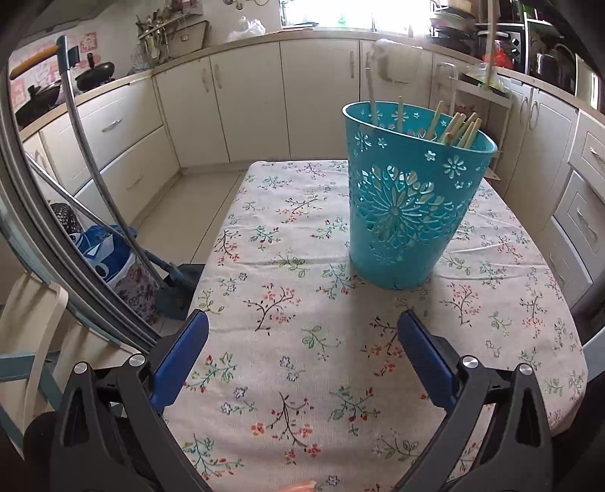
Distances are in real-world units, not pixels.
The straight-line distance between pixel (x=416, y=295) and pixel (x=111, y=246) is 60.9 cm.
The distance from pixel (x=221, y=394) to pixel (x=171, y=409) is 5.1 cm.
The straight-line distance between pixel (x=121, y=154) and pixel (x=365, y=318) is 122.8 cm.
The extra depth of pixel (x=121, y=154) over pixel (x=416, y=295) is 60.2 cm.
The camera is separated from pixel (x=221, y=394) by 15.4 cm.
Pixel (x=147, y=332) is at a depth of 48.5 cm.
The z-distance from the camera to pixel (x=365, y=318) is 20.4 cm.
